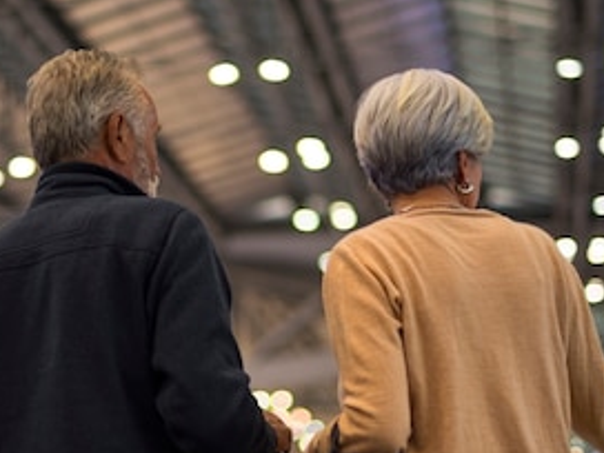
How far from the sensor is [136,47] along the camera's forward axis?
23379mm

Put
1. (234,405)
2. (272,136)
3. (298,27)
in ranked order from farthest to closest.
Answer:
(272,136) → (298,27) → (234,405)

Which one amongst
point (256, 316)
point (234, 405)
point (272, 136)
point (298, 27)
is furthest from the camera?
point (256, 316)

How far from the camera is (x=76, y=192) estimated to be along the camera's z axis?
263cm

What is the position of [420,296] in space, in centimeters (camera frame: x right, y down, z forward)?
(16, 9, 263)

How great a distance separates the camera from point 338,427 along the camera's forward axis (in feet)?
8.29

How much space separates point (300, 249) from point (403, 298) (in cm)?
2933

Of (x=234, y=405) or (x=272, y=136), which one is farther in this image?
(x=272, y=136)

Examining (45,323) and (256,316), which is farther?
(256,316)

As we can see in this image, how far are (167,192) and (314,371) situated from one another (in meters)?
4.16

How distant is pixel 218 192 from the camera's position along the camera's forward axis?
31521 mm

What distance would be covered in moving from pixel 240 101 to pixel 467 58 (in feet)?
10.8

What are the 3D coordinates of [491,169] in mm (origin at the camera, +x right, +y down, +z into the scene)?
(3047, -908, 32437)

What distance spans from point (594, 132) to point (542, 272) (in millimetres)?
24728

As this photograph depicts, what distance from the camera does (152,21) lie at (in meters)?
22.7

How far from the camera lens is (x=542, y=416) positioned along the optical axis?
104 inches

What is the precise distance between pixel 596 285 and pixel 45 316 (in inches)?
800

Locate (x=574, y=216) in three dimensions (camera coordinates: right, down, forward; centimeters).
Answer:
(437, -16, 3252)

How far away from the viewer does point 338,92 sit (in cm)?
2559

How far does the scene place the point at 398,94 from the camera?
2761 millimetres

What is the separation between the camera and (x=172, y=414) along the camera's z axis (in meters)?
2.41

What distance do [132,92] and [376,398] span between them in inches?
21.4
